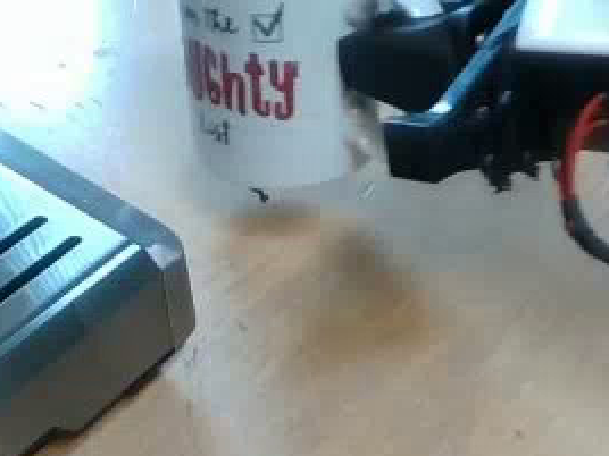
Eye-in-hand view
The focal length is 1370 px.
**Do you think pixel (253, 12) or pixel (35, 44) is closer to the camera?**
Pixel (253, 12)

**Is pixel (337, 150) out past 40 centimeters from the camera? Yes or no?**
Yes

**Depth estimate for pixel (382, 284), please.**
Approximately 58.5 centimeters

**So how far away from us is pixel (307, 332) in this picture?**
Approximately 55.5 centimeters

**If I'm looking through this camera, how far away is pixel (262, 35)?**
Approximately 52.3 centimeters

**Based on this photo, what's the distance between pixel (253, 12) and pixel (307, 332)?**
Approximately 12.8 centimeters

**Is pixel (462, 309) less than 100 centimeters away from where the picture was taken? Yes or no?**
Yes

